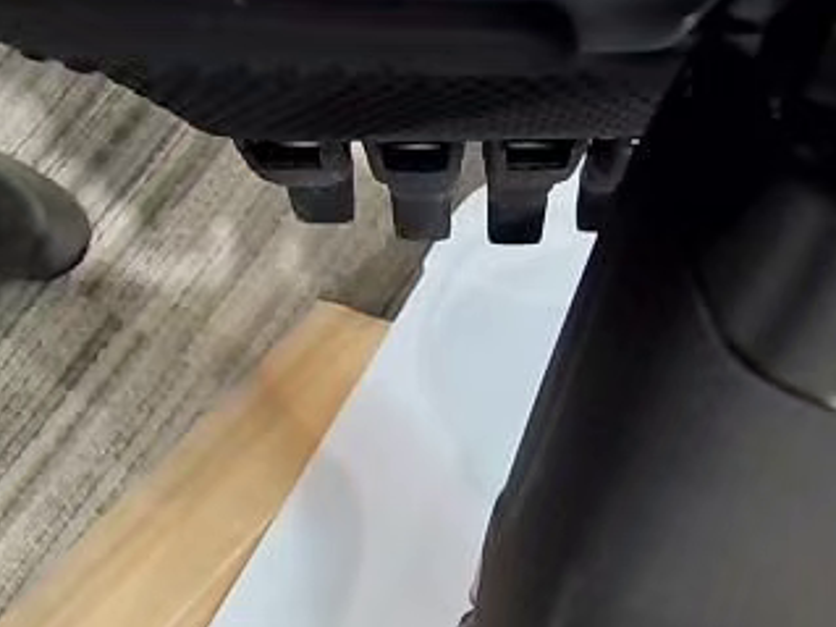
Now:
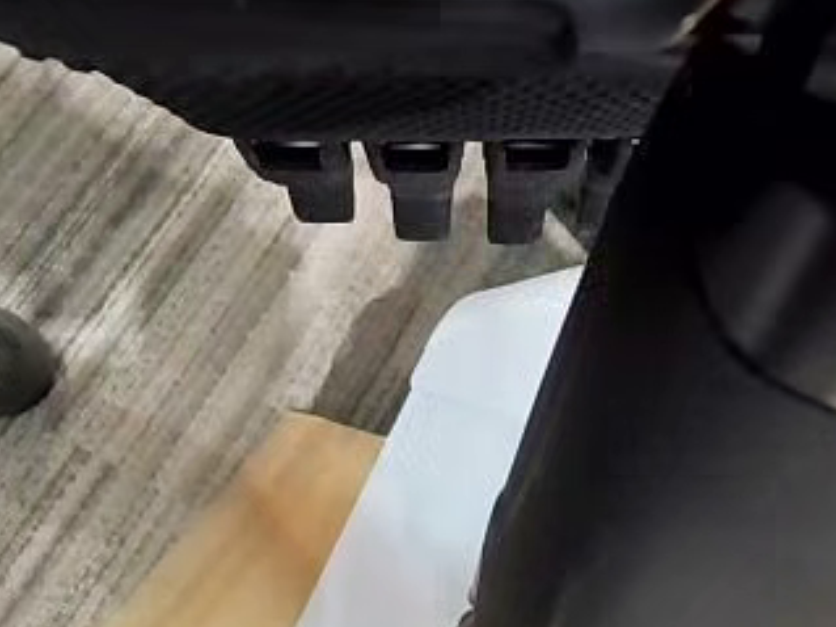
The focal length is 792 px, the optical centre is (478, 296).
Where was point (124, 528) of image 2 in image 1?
[154, 398]
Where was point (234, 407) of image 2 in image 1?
[266, 291]
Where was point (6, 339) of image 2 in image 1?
[43, 203]
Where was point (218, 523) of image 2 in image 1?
[242, 399]
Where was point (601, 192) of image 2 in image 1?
on the gripper
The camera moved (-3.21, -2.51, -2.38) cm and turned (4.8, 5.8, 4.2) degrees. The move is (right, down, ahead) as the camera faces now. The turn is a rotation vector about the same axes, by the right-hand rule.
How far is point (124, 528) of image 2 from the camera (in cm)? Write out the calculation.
In image 1: (154, 398)
Lens distortion: small
With the camera's turn undone = (154, 398) rotated by (-4.8, -5.8, -4.2) degrees = (61, 501)
Disparity in x = 61 - 124 = -63 px
Pixels from centre = 61 - 478 = -417 px
Depth = (focal length × move right - pixels from centre × move ahead) / disparity = (792 × (-3.21) - (-417) × (-2.38)) / (-63) = (-2542.32 - 992.46) / (-63) = -3534.78 / (-63) = 56.1 cm
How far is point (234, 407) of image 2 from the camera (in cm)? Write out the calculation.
In image 1: (266, 291)
Lens distortion: small
With the camera's turn undone = (266, 291) rotated by (-4.8, -5.8, -4.2) degrees = (179, 378)
Disparity in x = 179 - 234 = -55 px
Pixels from centre = 179 - 478 = -299 px
Depth = (focal length × move right - pixels from centre × move ahead) / disparity = (792 × (-3.21) - (-299) × (-2.38)) / (-55) = (-2542.32 - 711.62) / (-55) = -3253.94 / (-55) = 59.2 cm
